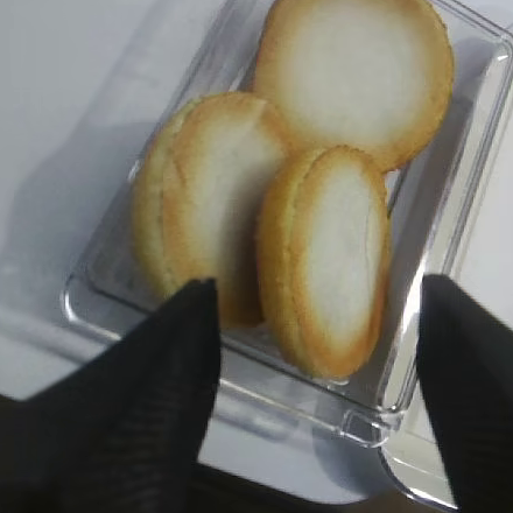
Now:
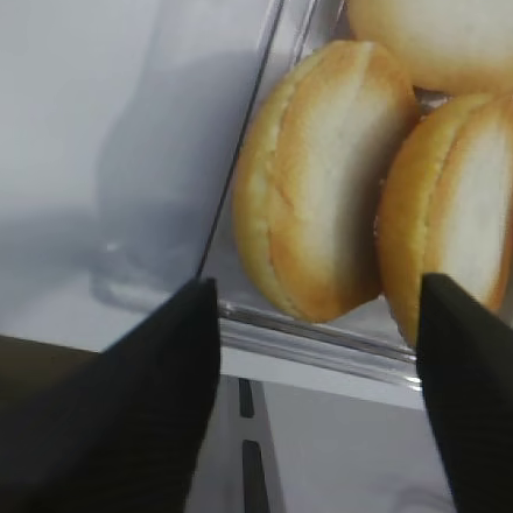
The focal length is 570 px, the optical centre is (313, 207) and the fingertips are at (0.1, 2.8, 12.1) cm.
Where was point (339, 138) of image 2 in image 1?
[233, 155]
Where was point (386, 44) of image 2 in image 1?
[278, 109]
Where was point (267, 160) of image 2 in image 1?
[170, 138]
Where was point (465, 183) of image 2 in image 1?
[331, 198]
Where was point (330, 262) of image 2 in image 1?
[214, 259]
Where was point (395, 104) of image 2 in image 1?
[283, 158]
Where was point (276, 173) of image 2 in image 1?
[175, 150]
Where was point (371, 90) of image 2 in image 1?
[263, 134]
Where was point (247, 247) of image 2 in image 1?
[141, 211]
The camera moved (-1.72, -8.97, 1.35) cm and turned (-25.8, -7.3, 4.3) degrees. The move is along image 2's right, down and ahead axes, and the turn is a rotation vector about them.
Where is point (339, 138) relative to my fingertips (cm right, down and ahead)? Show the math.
Same point in image 1: (233, 155)
Lens distortion: small
With the camera's turn undone = (233, 155) rotated by (25.8, 7.3, -4.3) degrees = (286, -129)
Parallax in y = -129 - 138 = -267 px
Pixels from centre = -129 - 207 = -336 px
Depth = (focal length * move down - pixels from centre * move ahead) / parallax = (570 * (-8.97) - (-336) * 1.35) / (-267) = (-5112.9 - (-453.6)) / (-267) = -4659.3 / (-267) = 17.5 cm
Right of the camera = (x - centre x) * depth / focal length = (339 - 313) * 17.5 / 570 = 0.8 cm
Down from the camera = (y - centre y) * depth / focal length = (138 - 207) * 17.5 / 570 = -2.1 cm
From the fingertips = (right, down, depth) - fingertips = (0.8, -2.1, 17.5) - (0.1, 2.8, 12.1) = (0.7, -4.9, 5.4) cm
Is that point where the fingertips would close? no
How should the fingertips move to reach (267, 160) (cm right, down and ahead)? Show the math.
Same point in image 1: (170, 138)
Lens distortion: small
With the camera's turn undone = (170, 138) rotated by (25.8, 7.3, -4.3) degrees = (213, -142)
Parallax in y = -142 - 160 = -302 px
Pixels from centre = -142 - 207 = -349 px
Depth = (focal length * move down - pixels from centre * move ahead) / parallax = (570 * (-8.97) - (-349) * 1.35) / (-302) = (-5112.9 - (-471.15)) / (-302) = -4641.75 / (-302) = 15.4 cm
Right of the camera = (x - centre x) * depth / focal length = (267 - 313) * 15.4 / 570 = -1.2 cm
Down from the camera = (y - centre y) * depth / focal length = (160 - 207) * 15.4 / 570 = -1.3 cm
From the fingertips = (right, down, depth) - fingertips = (-1.2, -1.3, 15.4) - (0.1, 2.8, 12.1) = (-1.3, -4.1, 3.3) cm
Is that point where the fingertips would close? no
